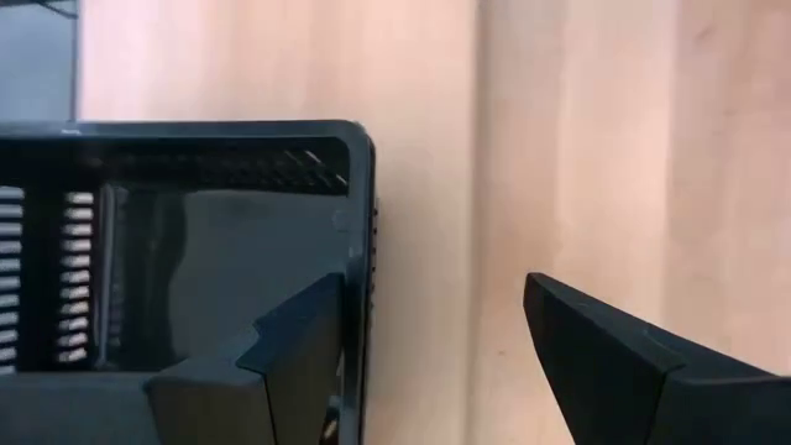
Q1. Relative to my gripper, is the black basket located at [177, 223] on the left or the right? Tell me briefly.
A1. Easy: left.

Q2. How much more forward travel do the fingers need to be level with the black basket (inches)? Round it. Tell me briefly.
A2. Still 3 inches.

